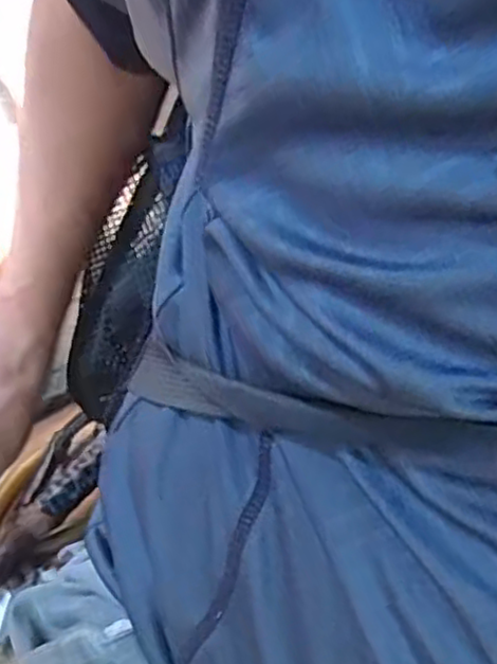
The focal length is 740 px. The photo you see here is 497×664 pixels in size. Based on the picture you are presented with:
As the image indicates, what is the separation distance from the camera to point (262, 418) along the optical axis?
240 mm

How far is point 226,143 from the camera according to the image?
20.5cm

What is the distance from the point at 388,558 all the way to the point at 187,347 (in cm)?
10.4

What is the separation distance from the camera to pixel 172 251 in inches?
11.55

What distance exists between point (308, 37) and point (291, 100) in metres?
0.014

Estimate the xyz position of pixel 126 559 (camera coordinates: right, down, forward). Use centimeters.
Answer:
(-5.2, 9.6, 30.2)

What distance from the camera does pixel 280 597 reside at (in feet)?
0.781

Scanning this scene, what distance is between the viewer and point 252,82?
0.630 ft

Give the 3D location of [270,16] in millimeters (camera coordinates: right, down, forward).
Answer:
(4, -73, 185)

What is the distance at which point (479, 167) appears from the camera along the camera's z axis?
0.168 m

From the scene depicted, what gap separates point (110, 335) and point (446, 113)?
26.3cm

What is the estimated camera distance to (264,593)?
0.792 ft

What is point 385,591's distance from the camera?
8.58 inches

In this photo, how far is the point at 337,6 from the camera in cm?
17.2

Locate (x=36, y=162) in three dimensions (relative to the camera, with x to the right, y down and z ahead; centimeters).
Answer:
(-11.1, -8.7, 38.1)
